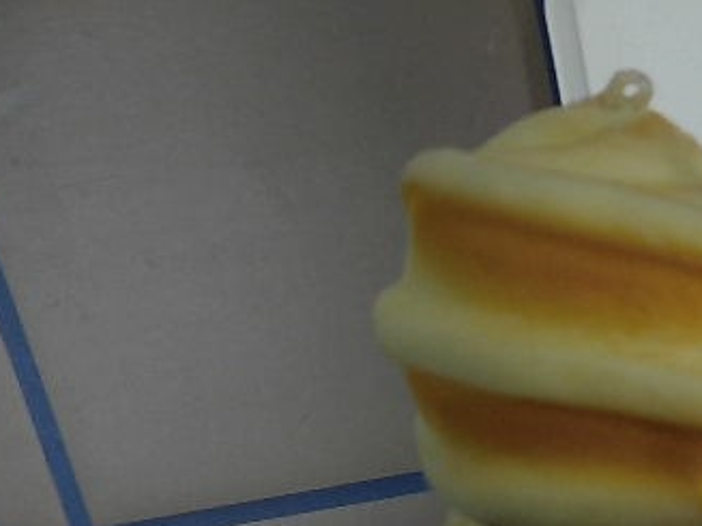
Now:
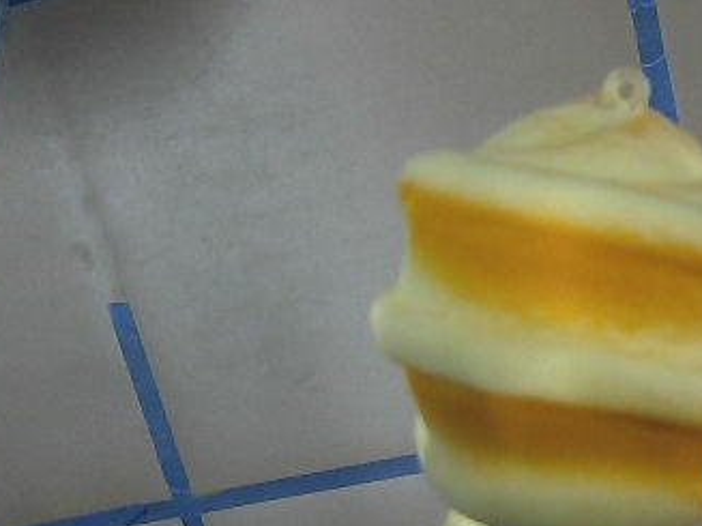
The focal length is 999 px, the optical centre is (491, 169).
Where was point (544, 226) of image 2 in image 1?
moved
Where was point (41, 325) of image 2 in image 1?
out of view
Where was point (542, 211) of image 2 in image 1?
moved
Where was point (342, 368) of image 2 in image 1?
out of view
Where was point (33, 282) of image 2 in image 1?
out of view
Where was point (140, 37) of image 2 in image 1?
out of view
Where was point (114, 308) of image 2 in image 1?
out of view
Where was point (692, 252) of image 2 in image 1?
moved
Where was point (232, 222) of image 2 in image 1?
out of view
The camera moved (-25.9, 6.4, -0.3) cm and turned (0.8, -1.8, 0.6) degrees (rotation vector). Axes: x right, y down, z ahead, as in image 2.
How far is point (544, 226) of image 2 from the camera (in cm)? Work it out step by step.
Same point in image 1: it moved, so can't triangulate
Depth ≈ 12.7 cm
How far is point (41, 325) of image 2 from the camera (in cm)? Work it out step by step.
Same point in image 1: out of view, so can't triangulate
Depth ≈ 43.8 cm
